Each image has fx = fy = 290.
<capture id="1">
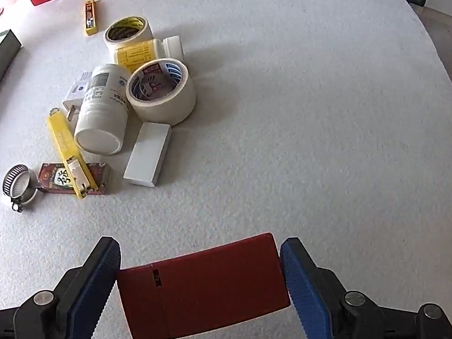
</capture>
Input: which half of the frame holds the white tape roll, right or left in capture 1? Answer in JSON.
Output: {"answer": "left"}
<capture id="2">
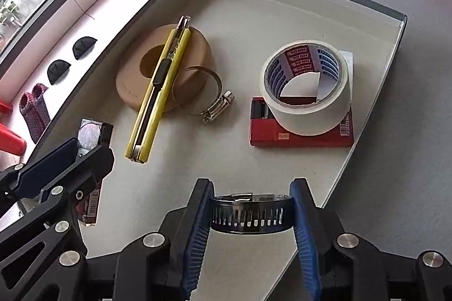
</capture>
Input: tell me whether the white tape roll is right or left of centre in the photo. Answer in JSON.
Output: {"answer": "right"}
